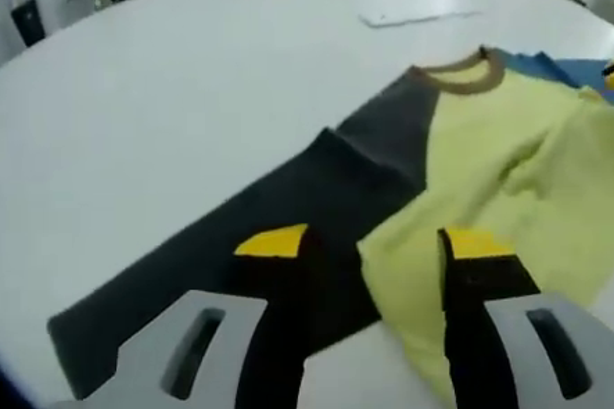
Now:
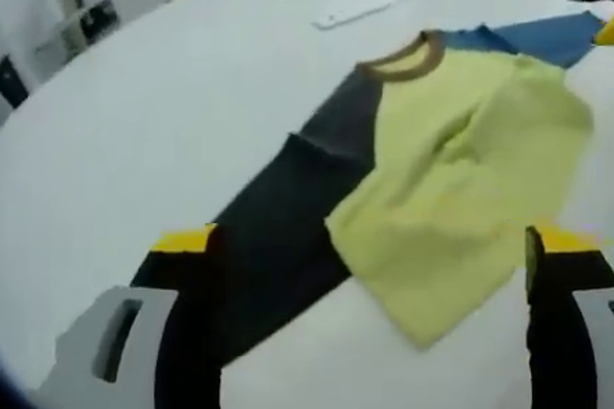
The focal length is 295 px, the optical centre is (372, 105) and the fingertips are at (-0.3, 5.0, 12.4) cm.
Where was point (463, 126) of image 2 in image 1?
[530, 154]
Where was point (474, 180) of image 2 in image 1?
[537, 217]
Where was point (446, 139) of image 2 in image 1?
[512, 165]
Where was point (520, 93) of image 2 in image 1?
[588, 128]
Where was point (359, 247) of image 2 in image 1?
[399, 282]
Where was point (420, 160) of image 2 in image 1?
[484, 184]
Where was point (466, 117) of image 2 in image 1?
[534, 144]
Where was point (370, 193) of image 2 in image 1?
[421, 216]
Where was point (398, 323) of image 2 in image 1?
[429, 383]
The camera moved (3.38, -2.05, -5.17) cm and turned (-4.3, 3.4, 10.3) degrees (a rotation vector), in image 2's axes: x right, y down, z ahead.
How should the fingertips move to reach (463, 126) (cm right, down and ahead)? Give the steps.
Match in image 1: (530, 154)
Lens distortion: too large to triangulate
Depth by eye ≈ 27.8 cm
Right of the camera ≈ 8.9 cm
Down from the camera ≈ 2.1 cm
From the fingertips = (right, down, depth) - fingertips = (8.9, 2.1, 27.8) - (-0.3, 5.0, 12.4) = (9.2, -2.9, 15.4) cm
Between the fingers? no
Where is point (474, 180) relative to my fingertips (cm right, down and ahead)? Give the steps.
Match in image 1: (537, 217)
Lens distortion: too large to triangulate
Depth by eye ≈ 25.2 cm
Right of the camera ≈ 9.4 cm
Down from the camera ≈ 6.9 cm
From the fingertips = (right, down, depth) - fingertips = (9.4, 6.9, 25.2) - (-0.3, 5.0, 12.4) = (9.7, 1.9, 12.8) cm
Between the fingers? no
